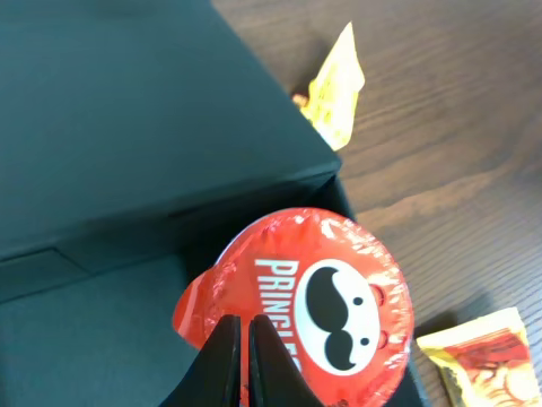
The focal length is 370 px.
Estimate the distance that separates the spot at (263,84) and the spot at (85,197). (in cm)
10.5

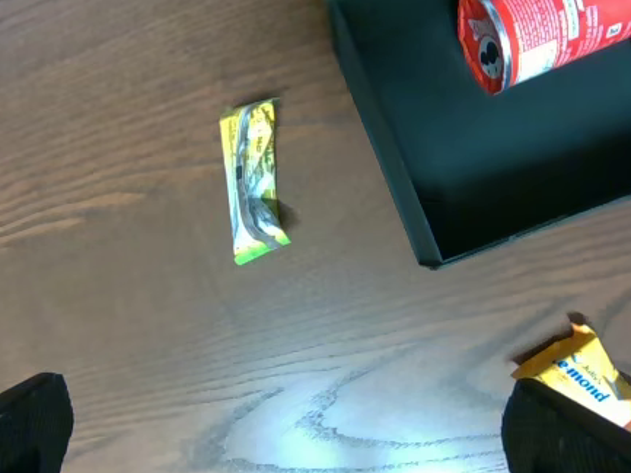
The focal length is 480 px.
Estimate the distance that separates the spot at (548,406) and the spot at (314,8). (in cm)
36.5

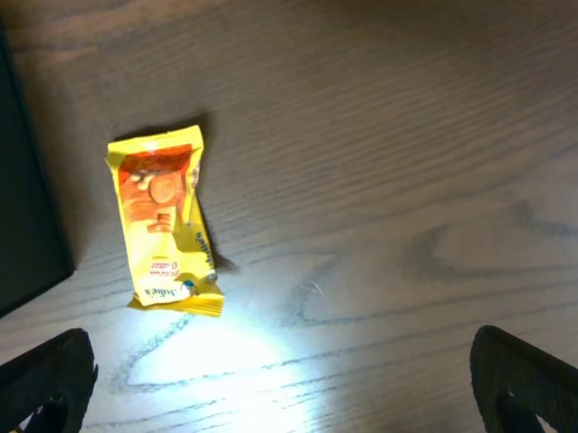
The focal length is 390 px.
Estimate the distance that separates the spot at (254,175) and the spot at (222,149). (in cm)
2.7

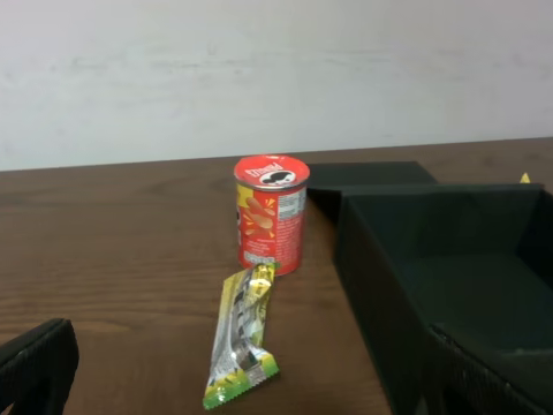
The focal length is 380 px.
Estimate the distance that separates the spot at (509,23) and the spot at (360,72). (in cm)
25.2

